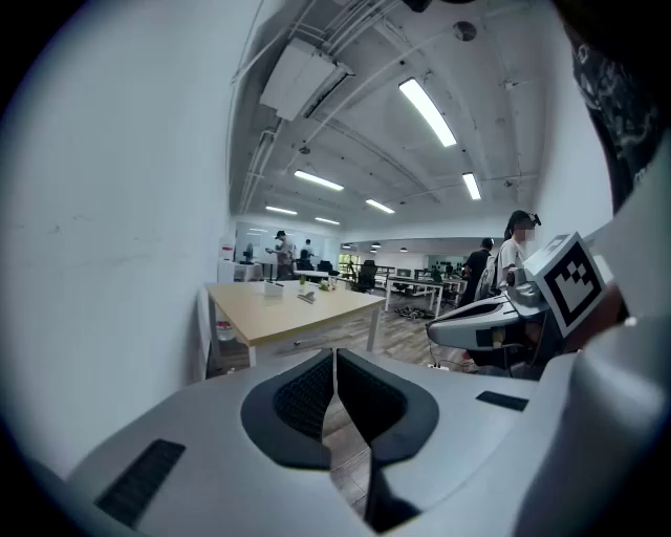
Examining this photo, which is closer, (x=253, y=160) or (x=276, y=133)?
(x=276, y=133)

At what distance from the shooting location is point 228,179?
2.32 metres

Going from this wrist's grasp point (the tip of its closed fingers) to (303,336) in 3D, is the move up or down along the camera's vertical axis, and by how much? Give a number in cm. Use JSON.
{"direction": "down", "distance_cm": 19.2}

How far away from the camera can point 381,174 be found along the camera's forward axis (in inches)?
158.23

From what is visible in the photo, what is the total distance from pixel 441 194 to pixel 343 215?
3653mm

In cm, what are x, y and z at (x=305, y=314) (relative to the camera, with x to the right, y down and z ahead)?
(-12.8, 18.9, 67.9)

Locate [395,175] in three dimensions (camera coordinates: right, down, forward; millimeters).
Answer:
(1727, -2711, 3919)

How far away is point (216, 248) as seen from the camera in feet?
7.01

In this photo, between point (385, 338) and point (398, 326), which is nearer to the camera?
point (385, 338)

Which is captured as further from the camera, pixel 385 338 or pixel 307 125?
pixel 307 125

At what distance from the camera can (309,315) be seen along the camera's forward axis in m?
0.68

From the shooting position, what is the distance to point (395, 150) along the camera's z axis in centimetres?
280.8

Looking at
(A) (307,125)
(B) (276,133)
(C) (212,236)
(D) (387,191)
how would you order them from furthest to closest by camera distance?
(D) (387,191) > (A) (307,125) > (B) (276,133) > (C) (212,236)

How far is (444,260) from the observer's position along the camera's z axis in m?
5.14

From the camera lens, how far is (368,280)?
14.394 ft

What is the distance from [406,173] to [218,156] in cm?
396.0

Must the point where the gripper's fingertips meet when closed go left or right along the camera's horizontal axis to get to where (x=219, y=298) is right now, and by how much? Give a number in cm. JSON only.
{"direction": "left", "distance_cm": 62.6}

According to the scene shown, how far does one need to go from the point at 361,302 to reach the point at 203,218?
138.4cm

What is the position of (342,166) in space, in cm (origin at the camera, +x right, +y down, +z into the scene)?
(21.0, -286.9, 384.9)

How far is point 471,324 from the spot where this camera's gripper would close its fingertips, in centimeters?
12.3

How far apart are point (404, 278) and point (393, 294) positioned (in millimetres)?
2256

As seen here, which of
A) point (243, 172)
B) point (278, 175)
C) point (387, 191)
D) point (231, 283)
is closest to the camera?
point (231, 283)

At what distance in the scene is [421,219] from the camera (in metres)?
5.12

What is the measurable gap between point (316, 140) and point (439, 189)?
360.1 centimetres

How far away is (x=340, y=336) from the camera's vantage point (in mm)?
2137

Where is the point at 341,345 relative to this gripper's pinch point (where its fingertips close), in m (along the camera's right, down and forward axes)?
(0.075, 0.874, 1.761)

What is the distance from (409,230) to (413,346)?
4.64m
